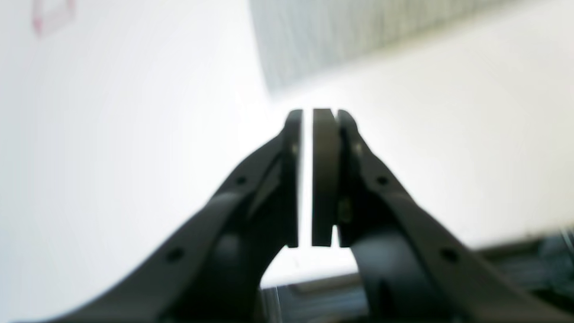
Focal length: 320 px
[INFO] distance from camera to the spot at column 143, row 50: 367 mm
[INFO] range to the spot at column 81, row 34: 444 mm
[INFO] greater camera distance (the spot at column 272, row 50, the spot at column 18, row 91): The spot at column 18, row 91
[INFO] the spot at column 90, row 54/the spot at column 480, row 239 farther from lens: The spot at column 90, row 54
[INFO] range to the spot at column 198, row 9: 333 mm
